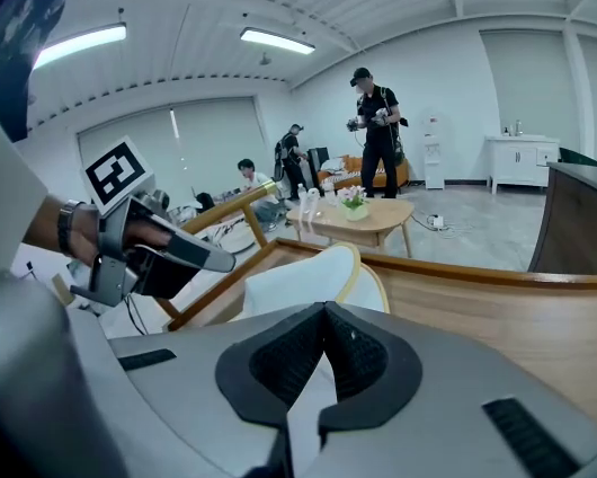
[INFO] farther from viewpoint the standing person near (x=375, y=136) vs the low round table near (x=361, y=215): the standing person
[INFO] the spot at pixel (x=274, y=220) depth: 2.7 m
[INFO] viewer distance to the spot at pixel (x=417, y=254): 1.1 m
